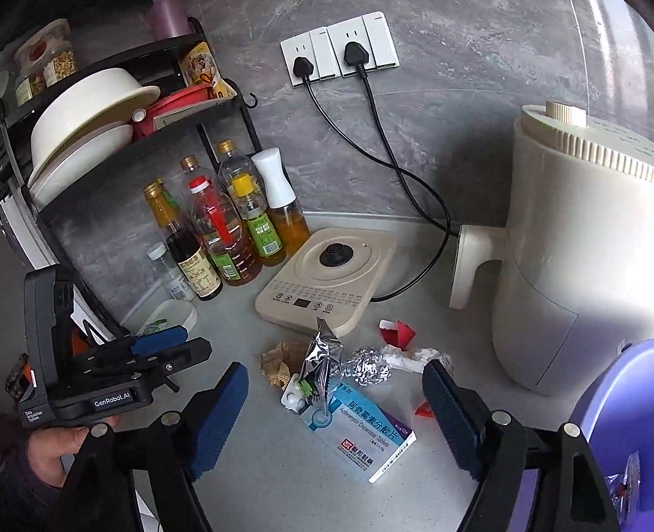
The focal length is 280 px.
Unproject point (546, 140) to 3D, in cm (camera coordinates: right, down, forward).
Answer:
(13.8, -8.5, 11.9)

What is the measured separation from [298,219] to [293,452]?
0.388 metres

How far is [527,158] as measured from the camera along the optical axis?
0.487ft

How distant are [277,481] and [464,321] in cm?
29.5

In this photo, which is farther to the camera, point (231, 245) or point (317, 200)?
point (317, 200)

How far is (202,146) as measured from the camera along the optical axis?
1.795 feet

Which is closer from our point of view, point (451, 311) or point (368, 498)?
point (368, 498)

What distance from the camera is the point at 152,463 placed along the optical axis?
0.158ft

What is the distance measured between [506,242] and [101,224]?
2.055 feet

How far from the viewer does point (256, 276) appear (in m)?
0.521

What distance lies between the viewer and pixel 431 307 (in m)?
0.351

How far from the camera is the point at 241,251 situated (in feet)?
1.589

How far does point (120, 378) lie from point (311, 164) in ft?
1.465

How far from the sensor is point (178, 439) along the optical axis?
63 mm

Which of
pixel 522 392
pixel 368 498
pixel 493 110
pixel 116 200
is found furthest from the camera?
pixel 116 200

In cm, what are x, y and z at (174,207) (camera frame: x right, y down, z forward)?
(-26.9, -10.8, 42.5)

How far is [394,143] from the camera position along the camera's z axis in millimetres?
376
